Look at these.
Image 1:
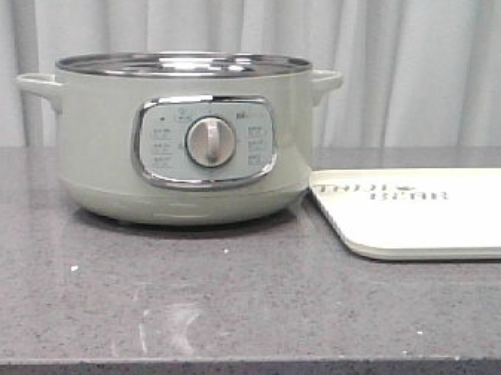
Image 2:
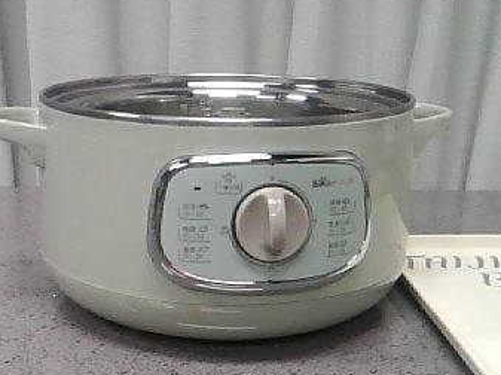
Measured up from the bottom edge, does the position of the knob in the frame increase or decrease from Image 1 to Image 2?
Decrease.
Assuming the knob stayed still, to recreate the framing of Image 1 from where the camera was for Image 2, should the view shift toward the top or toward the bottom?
Toward the bottom.
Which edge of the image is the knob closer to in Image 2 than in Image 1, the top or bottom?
Bottom.
